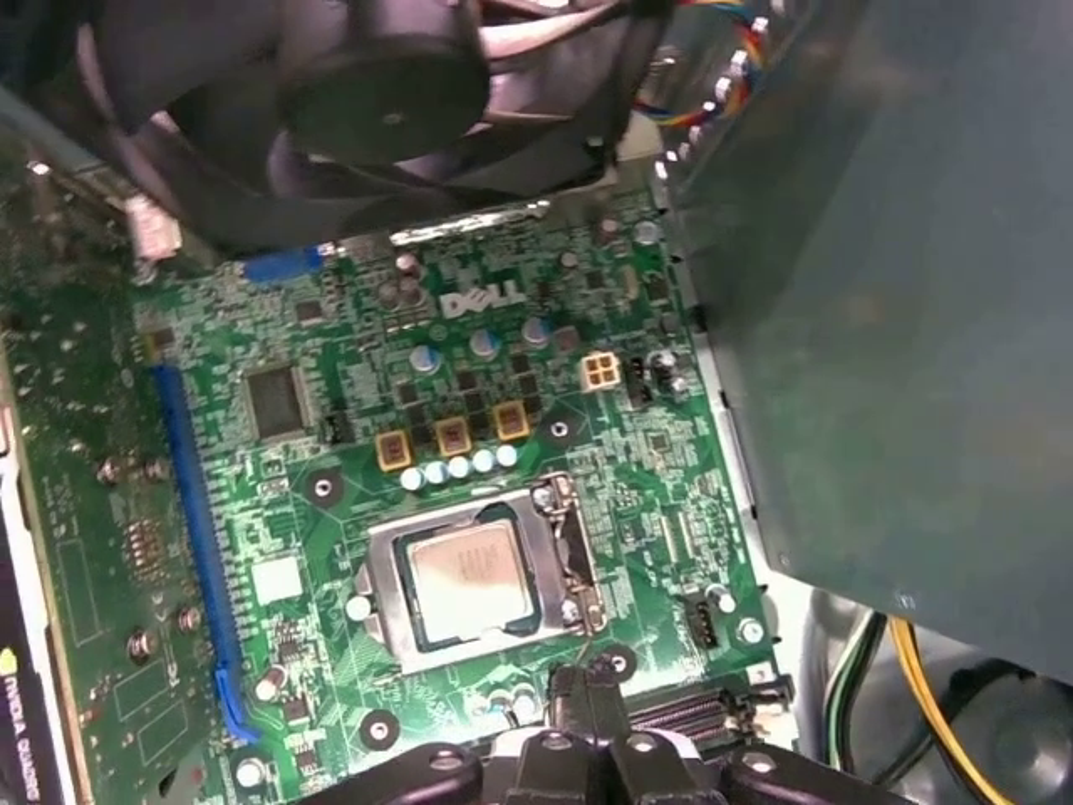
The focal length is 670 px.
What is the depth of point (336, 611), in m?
0.201
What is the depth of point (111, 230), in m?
0.185
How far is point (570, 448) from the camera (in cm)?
21.0
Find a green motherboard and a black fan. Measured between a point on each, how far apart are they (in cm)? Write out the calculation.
Green motherboard: at (448, 470), depth: about 20.3 cm
Black fan: at (359, 101), depth: about 10.8 cm
Gap across the image: about 6.9 cm
Depth gap = 20.3 - 10.8 = 9.5 cm
Total distance = sqrt(gap across the image^2 + depth gap^2) = sqrt(6.9^2 + 9.5^2) = 11.7 cm
